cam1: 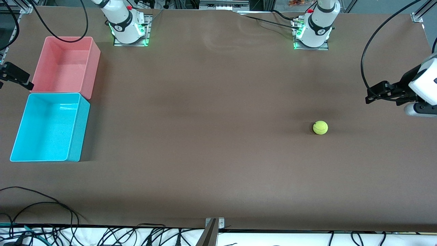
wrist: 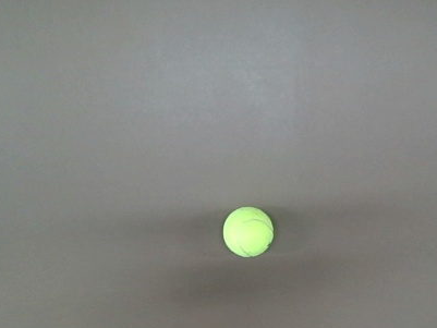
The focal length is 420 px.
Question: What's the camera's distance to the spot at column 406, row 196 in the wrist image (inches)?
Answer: About 22.1 in.

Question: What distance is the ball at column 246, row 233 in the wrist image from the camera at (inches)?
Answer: Maybe 20.8 in.

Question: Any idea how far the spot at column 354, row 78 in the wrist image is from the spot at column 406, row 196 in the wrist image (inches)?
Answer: ~7.0 in

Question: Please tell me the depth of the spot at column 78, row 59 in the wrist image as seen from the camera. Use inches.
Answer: Its depth is about 22.8 in.

